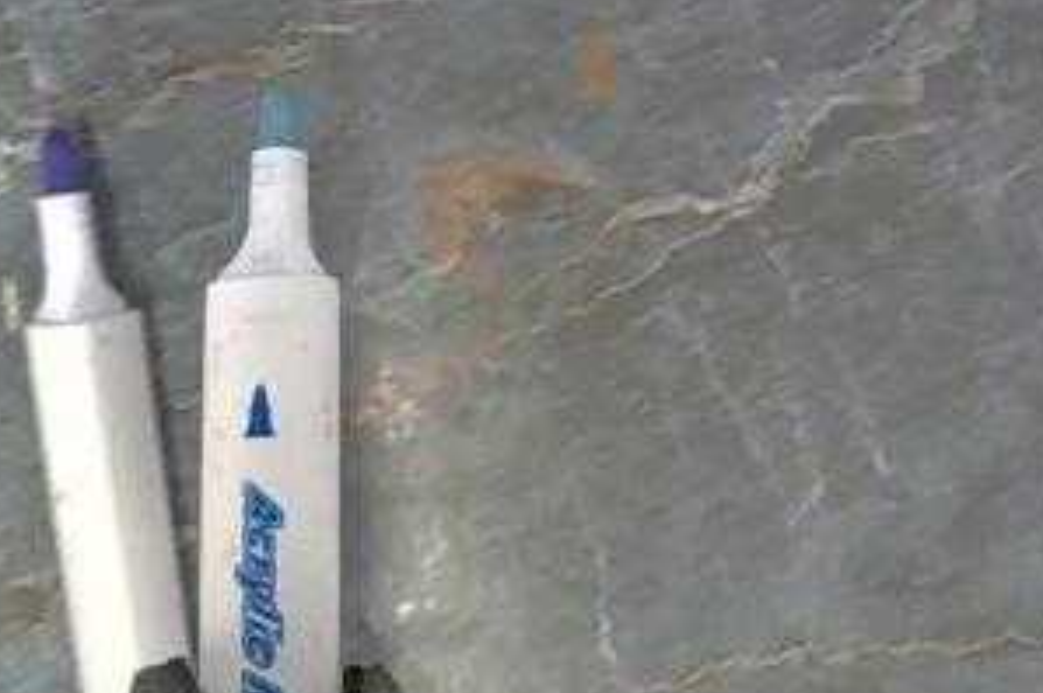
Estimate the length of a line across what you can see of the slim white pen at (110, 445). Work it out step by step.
Actual size ≈ 1.3 cm
Opposite edges: (44, 456), (158, 438)
Apparent size = sqrt((158 - 44)^2 + (456 - 438)^2) = 115 px
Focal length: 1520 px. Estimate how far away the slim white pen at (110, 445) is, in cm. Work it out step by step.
Depth = focal length * actual size / apparent size = 1520 * 1.3 / 115 = 17.2 cm
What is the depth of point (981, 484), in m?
0.183
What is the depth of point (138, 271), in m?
0.170
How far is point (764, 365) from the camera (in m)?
0.178
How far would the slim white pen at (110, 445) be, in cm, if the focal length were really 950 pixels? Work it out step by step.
Depth = focal length * actual size / apparent size = 950 * 1.3 / 115 = 10.7 cm
